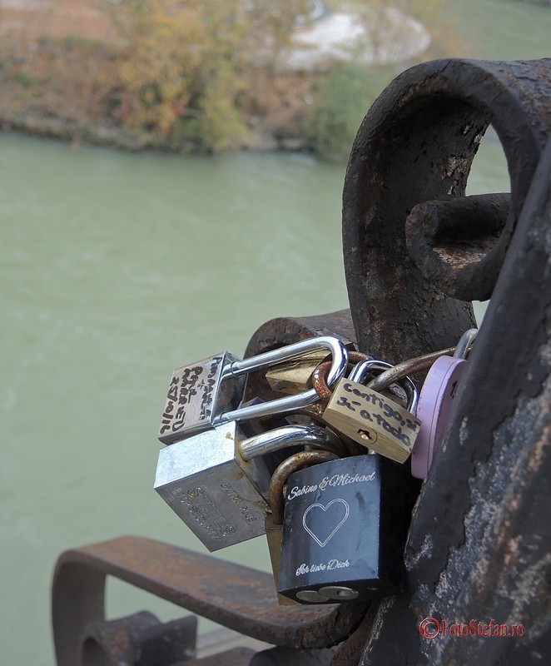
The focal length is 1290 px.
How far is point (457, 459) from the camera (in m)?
0.454
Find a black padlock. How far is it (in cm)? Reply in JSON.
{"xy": [343, 530], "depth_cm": 49.5}
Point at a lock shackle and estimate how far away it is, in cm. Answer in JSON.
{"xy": [280, 357], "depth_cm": 56.2}
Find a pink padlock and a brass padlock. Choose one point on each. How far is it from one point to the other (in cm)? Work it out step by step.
Pink padlock: at (438, 404), depth ≈ 49.9 cm
Brass padlock: at (280, 507), depth ≈ 54.1 cm
Offset in the image plane ≈ 7.6 cm
Depth offset = 54.1 - 49.9 = 4.2 cm
Total distance = √(offset in the image plane² + depth offset²) = √(7.6² + 4.2²) = 8.7 cm
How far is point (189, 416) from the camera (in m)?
0.567
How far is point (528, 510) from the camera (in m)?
0.431
